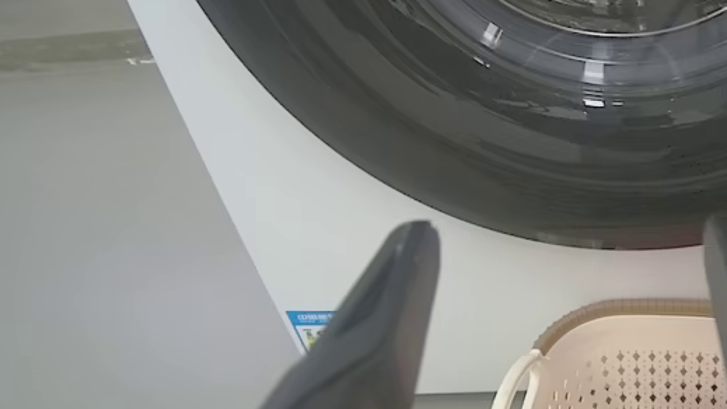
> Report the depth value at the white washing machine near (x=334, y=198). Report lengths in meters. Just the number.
0.501
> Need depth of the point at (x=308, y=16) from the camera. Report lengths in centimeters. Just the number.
38.6
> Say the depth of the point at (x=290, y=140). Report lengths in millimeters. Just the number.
478
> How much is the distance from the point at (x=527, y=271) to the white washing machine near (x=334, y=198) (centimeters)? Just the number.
14.6
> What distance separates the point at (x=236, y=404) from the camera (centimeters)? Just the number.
70.7
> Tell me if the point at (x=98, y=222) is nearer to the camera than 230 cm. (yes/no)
Yes.
